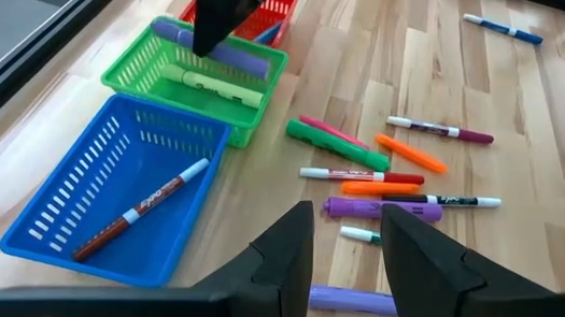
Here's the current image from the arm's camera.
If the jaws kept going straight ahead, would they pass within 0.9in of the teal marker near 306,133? No.
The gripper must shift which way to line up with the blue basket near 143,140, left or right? Left.
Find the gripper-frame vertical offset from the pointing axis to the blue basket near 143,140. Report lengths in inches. Down 1.8in.
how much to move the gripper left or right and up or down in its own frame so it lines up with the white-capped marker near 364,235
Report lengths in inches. Right 1.2in; down 5.1in.
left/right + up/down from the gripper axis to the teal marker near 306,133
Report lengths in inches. Left 1.1in; down 1.9in.
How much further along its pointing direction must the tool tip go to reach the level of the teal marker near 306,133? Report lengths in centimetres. 27.9cm.
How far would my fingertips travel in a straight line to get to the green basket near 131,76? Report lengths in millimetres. 339mm.
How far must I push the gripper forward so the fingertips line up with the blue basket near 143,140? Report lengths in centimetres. 24.0cm.
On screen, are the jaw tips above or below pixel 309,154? Below.
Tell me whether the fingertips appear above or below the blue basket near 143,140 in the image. Below.
